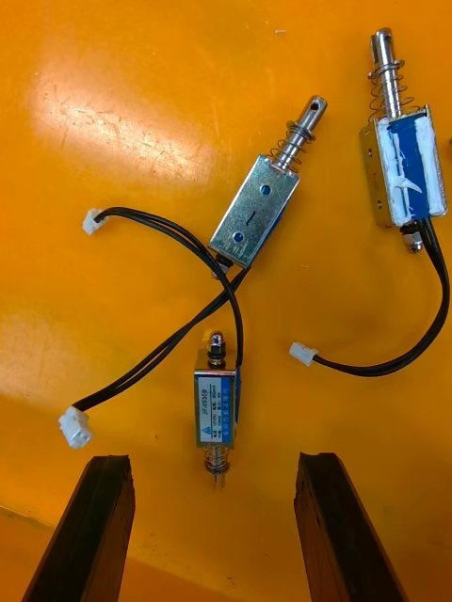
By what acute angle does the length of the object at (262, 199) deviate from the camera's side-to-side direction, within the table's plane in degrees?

59

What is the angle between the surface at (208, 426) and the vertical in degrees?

85

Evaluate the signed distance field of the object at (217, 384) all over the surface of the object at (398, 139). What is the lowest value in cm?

6.0

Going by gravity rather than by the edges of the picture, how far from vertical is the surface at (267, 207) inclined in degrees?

87

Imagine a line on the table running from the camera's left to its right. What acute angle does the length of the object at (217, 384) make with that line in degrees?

90

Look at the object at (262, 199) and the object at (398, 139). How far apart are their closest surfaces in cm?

1.2

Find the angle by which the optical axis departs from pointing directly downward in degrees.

15

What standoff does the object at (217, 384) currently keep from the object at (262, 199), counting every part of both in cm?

2.1

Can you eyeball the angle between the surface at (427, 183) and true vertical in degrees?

85

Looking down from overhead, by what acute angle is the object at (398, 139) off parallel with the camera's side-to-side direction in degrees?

80

